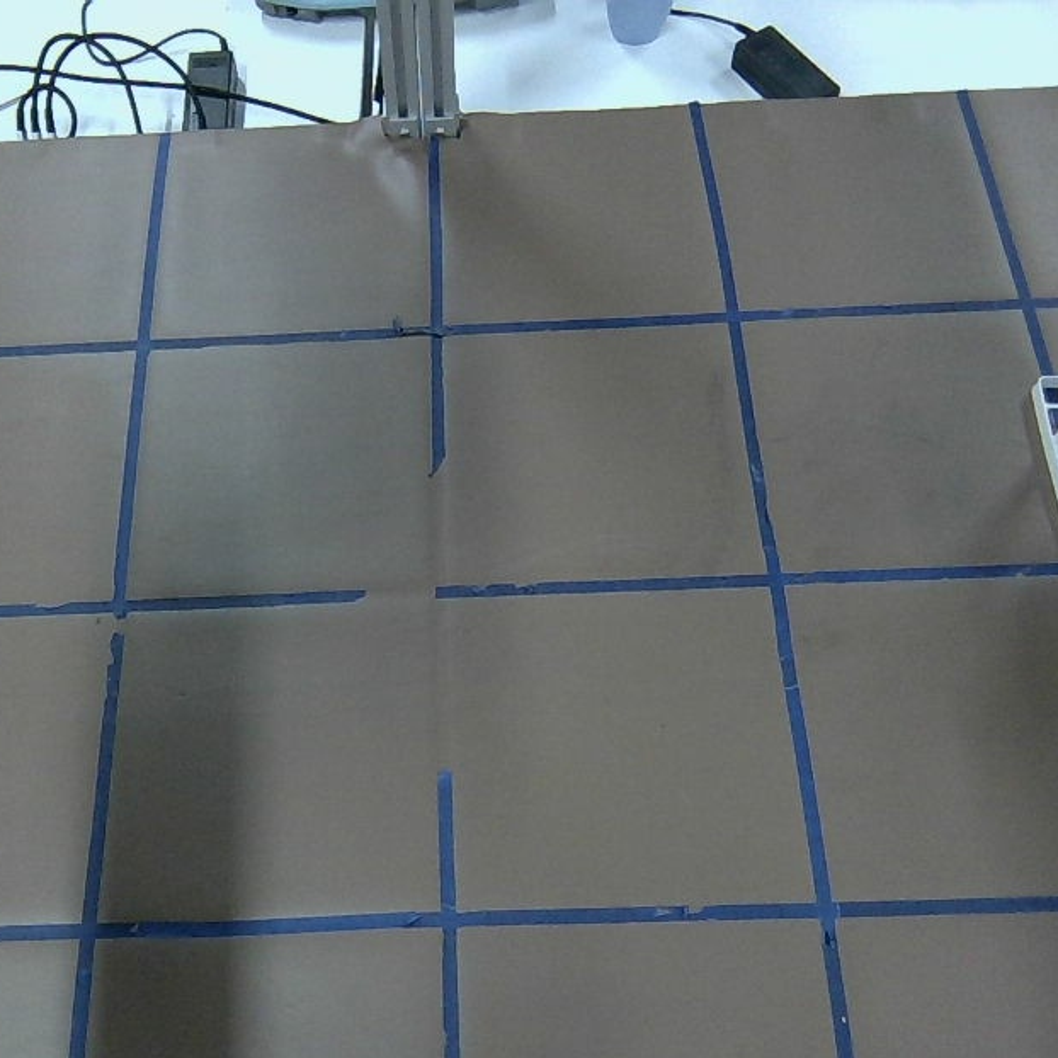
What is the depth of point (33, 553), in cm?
91.6
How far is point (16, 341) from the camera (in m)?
0.997
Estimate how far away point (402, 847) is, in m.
0.805
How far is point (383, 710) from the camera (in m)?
0.848
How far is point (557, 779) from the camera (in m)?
0.822
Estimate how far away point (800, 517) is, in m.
0.896
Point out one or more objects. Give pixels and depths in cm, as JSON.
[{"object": "aluminium frame post", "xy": [419, 75], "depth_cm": 100.2}, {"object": "blue cup on desk", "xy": [637, 22], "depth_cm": 118.7}, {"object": "black cable bundle", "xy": [70, 58], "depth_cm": 123.1}]
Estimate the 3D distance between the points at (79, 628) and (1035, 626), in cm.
69.6
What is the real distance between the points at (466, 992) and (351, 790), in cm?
15.6
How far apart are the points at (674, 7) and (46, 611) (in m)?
0.875
